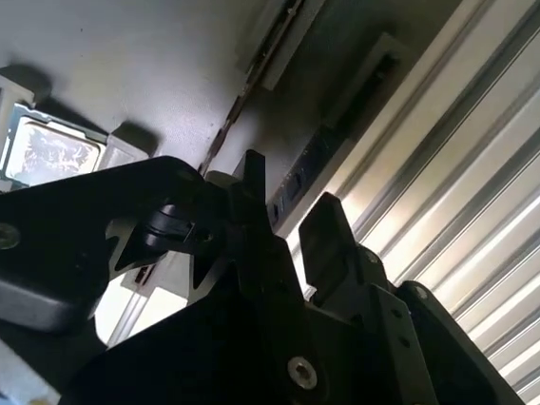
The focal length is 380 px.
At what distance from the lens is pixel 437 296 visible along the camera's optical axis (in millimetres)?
207

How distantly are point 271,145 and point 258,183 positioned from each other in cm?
4.2

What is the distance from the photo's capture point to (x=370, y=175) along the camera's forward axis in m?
0.174

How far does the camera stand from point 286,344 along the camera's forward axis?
0.066 metres

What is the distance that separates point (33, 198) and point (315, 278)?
8.7 centimetres

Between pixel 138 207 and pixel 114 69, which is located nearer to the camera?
pixel 138 207

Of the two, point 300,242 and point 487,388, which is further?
point 300,242

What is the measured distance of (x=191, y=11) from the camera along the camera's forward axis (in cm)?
13.7

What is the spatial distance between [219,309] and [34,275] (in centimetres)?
3.5

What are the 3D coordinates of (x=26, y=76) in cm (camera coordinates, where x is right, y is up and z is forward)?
(-9.6, 4.9, 14.6)

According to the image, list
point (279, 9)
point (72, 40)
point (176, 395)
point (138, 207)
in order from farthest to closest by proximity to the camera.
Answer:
point (72, 40)
point (279, 9)
point (138, 207)
point (176, 395)

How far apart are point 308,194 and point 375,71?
0.050 metres

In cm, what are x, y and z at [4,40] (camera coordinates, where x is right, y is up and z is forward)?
(-10.1, 6.2, 14.2)

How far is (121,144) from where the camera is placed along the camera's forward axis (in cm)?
15.0

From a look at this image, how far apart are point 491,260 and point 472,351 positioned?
0.408 feet

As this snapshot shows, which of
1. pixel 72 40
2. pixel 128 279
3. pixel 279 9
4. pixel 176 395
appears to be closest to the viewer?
pixel 176 395

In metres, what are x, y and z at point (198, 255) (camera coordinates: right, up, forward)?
(-0.020, -0.015, 0.106)

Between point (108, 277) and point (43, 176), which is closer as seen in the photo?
point (108, 277)

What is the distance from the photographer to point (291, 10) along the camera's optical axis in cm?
11.7

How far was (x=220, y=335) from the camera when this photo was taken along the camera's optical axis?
2.89 inches

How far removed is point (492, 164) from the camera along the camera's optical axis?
170mm

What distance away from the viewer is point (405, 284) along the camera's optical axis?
112mm

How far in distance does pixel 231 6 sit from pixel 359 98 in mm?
57
